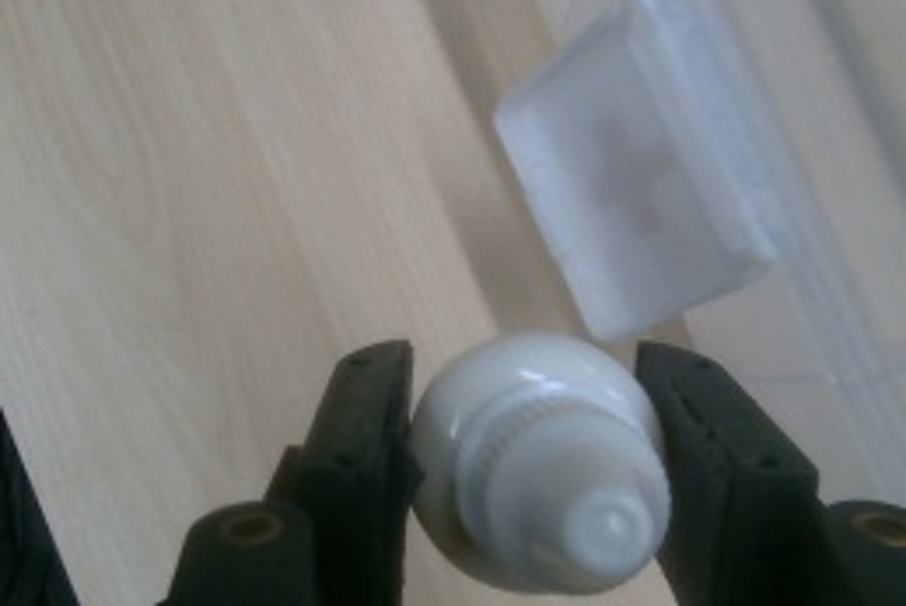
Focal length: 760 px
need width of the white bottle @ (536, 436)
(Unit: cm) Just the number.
2.6
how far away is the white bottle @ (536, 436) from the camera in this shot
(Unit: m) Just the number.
0.078
